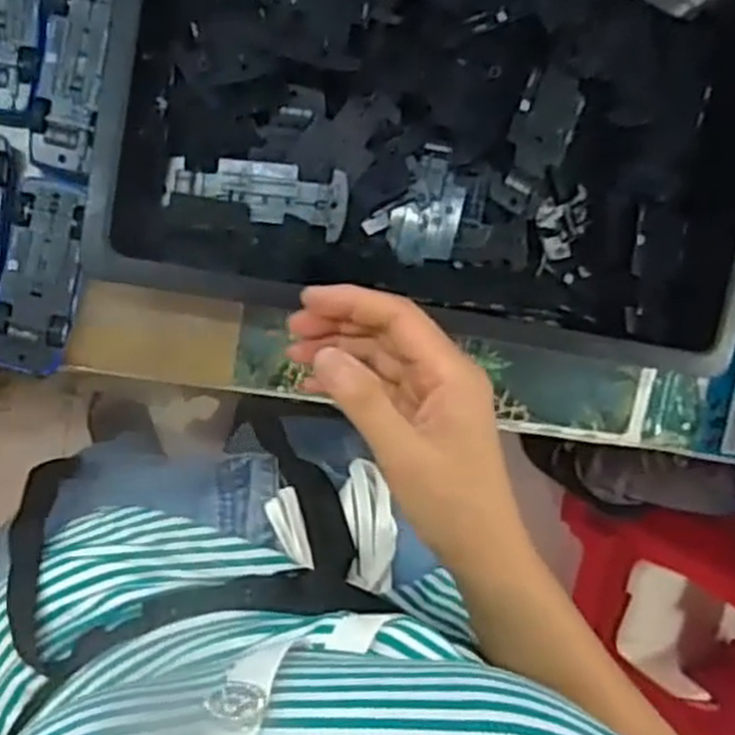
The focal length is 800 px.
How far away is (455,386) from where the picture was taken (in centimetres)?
35.0

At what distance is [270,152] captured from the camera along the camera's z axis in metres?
0.538

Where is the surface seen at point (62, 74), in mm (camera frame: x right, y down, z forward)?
(-204, -194, 511)

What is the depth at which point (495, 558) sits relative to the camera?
0.351 m

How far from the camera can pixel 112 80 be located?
1.559ft

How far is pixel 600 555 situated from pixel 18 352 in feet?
3.384

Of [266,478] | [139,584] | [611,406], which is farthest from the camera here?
[611,406]

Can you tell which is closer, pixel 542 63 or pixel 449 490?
pixel 449 490

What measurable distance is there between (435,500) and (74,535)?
0.646 feet

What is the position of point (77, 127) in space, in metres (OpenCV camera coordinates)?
(-0.196, -0.161, 0.518)

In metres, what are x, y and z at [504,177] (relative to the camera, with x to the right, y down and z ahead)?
(0.086, -0.129, 0.582)

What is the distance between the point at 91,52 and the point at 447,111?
0.783 feet

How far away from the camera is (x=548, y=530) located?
1497 mm

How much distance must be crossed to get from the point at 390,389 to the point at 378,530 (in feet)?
0.266

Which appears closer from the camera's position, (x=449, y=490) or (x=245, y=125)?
(x=449, y=490)

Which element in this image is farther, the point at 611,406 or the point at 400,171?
the point at 611,406

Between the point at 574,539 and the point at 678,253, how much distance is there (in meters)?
0.850

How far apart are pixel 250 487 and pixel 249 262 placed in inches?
7.02

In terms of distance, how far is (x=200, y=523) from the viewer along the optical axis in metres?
0.397

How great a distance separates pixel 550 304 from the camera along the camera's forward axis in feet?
2.080

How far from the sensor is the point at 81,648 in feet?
1.190

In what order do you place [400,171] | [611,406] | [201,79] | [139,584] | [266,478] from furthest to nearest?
[611,406], [400,171], [201,79], [266,478], [139,584]

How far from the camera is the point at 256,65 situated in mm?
492
